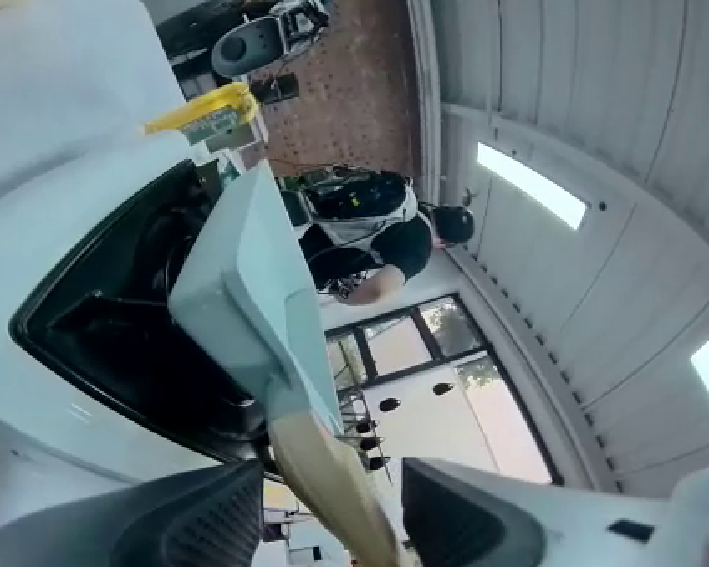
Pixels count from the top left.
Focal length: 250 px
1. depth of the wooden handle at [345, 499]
7cm
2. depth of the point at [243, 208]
11cm
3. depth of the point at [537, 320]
244cm
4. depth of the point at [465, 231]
111cm
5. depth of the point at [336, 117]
276cm
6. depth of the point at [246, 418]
14cm
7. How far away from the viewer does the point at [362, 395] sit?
248cm
